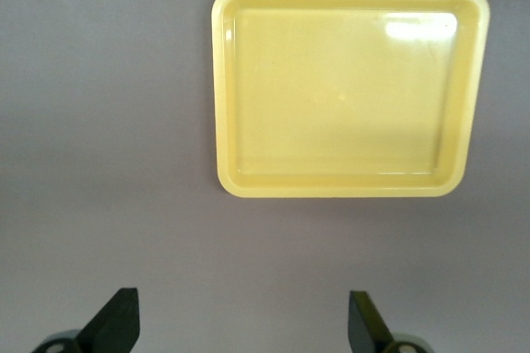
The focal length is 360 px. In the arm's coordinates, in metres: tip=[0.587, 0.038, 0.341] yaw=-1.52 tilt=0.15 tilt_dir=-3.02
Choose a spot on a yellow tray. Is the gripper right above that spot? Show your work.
Yellow tray: at (221, 84)
Where the gripper would land: (257, 146)
Error right in the image ≈ -0.042 m
Error up in the image ≈ 0.086 m
Image right, in the arm's axes = (cos(yaw), sin(yaw)) = (cos(-1.52), sin(-1.52)) = (0.051, -0.999)
Image up, in the arm's axes = (-sin(yaw), cos(yaw)) = (0.999, 0.051)
Move = error right × image right + error up × image up = -0.042 × (0.051, -0.999) + 0.086 × (0.999, 0.051) = (0.084, 0.046) m
Target = tip + move = (0.587, 0.038) + (0.084, 0.046) = (0.671, 0.084) m
Distance to move = √(0.084² + 0.046²) = 0.096 m
Lined up (within 0.02 m)? 0.096 ≥ 0.02, so no
